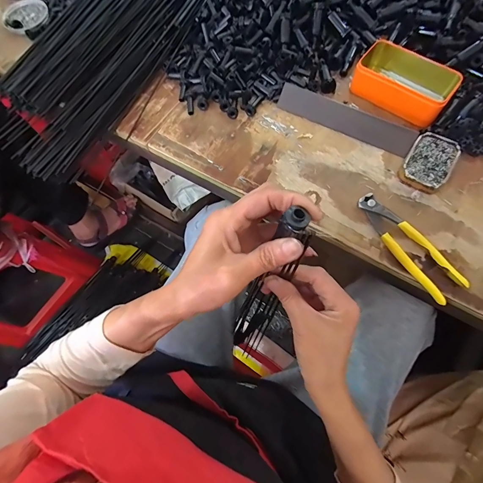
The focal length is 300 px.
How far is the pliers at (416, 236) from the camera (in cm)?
40.1
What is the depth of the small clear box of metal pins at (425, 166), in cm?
43.6
